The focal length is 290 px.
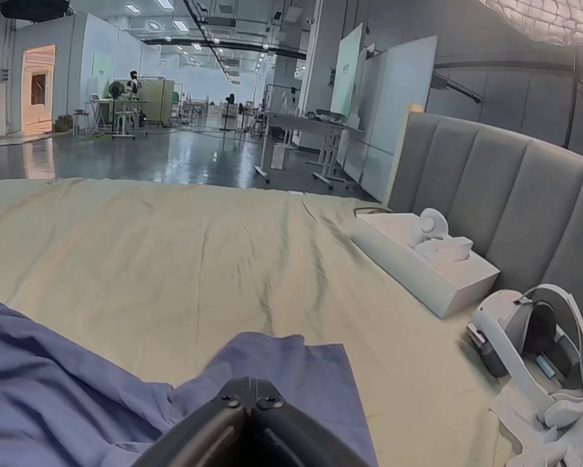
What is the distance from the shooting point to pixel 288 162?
14.678 feet

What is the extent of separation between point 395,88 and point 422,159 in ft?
8.389

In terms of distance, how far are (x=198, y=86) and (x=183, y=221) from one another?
6628mm

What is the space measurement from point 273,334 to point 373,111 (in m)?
3.670

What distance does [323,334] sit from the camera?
354mm

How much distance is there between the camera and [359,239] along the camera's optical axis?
24.36 inches

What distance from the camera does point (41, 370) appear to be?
19.0cm

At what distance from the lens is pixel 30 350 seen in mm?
199

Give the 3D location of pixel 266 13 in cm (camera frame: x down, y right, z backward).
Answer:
(-560.8, -39.6, -603.6)

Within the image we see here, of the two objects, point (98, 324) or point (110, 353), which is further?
point (98, 324)

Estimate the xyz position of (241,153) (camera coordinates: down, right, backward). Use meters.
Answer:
(-1.306, -0.775, -4.528)

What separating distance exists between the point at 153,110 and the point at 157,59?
1.458 meters

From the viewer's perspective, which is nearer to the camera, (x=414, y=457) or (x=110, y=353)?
(x=414, y=457)

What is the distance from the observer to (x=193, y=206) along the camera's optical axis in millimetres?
673

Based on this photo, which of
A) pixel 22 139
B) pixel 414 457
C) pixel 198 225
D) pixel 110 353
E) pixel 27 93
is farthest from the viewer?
pixel 27 93

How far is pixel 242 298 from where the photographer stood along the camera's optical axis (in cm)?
38.9

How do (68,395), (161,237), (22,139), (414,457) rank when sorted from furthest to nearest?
1. (22,139)
2. (161,237)
3. (414,457)
4. (68,395)

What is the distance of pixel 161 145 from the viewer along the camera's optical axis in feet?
14.242

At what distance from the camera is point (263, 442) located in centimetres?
7.0

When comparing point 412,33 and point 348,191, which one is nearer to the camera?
point 348,191

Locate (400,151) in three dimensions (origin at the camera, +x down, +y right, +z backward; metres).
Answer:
(-0.289, 0.386, -0.958)

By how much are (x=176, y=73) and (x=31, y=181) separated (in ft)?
21.564

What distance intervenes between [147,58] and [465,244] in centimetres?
766.0
